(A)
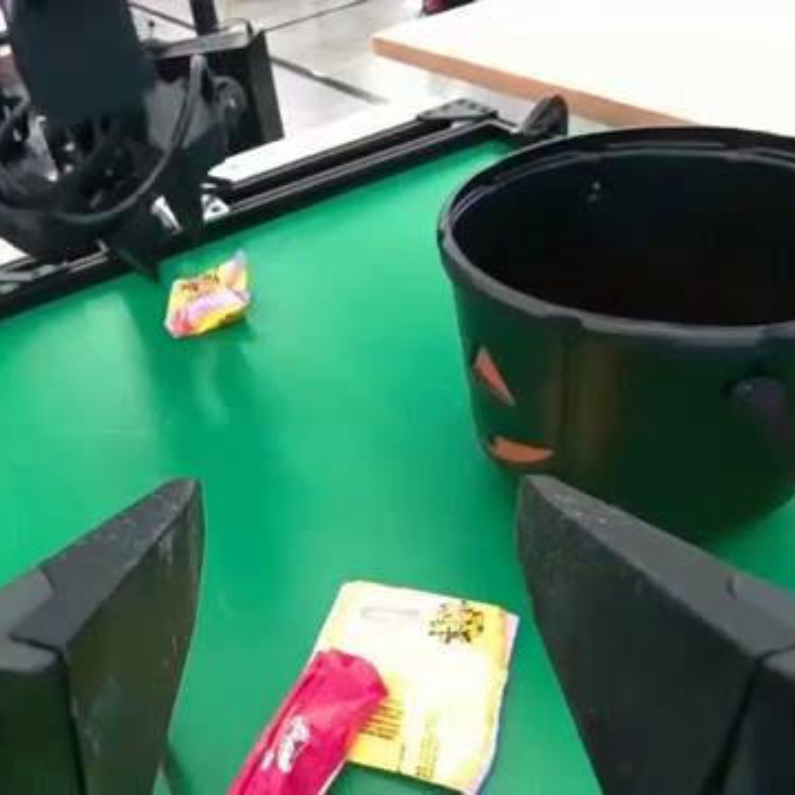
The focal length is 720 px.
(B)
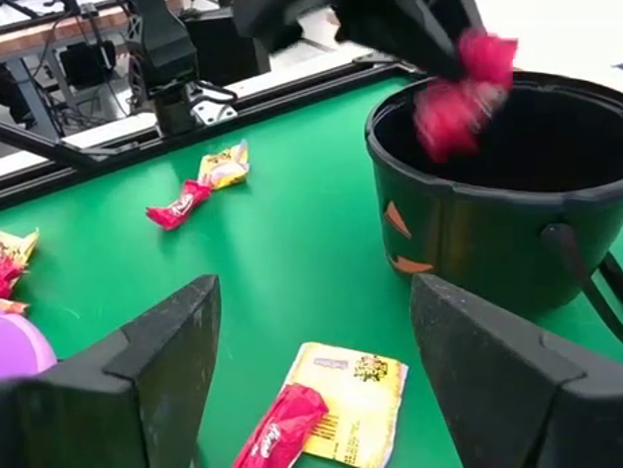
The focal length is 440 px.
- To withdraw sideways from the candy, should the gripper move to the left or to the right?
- Right
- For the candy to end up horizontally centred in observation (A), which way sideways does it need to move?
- Right
